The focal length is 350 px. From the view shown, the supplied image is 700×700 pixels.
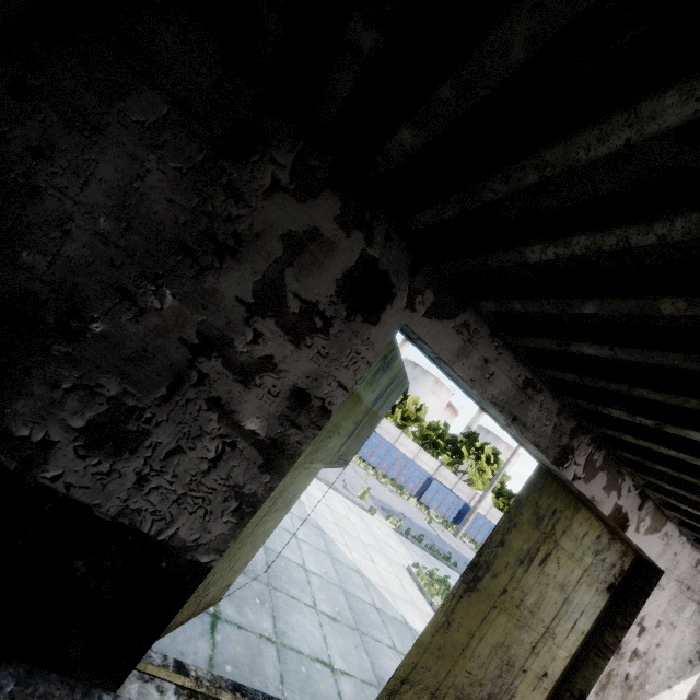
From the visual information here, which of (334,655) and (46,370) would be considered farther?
(334,655)

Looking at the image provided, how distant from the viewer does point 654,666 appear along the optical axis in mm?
5223

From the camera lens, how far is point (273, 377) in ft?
9.61

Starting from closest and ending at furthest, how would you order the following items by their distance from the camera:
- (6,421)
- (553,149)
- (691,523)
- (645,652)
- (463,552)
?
(553,149)
(6,421)
(691,523)
(645,652)
(463,552)

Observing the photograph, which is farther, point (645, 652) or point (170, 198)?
point (645, 652)

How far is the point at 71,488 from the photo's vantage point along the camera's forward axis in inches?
101

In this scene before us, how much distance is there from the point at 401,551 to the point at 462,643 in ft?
29.7

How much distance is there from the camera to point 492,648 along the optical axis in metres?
4.52

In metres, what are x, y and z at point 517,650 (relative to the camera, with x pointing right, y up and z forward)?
(2.24, -4.01, 4.67)

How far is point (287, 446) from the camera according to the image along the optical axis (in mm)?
3037

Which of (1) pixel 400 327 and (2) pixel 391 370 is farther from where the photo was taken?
(2) pixel 391 370

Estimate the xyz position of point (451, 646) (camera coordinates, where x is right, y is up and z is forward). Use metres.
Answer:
(1.24, -3.64, 4.29)

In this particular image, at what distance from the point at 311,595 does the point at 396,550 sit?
23.1 feet

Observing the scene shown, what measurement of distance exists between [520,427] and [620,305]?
6.69 ft

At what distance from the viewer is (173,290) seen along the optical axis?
2.62 m

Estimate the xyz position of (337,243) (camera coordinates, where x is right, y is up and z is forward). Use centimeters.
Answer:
(-11, 90, 296)

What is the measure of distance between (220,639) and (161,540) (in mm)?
2270

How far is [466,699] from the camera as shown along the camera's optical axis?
4.48 metres

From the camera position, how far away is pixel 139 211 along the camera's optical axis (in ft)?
8.17

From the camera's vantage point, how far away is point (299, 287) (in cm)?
291

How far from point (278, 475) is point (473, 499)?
4089cm

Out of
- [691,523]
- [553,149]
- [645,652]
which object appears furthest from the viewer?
[645,652]

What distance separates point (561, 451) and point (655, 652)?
405 centimetres
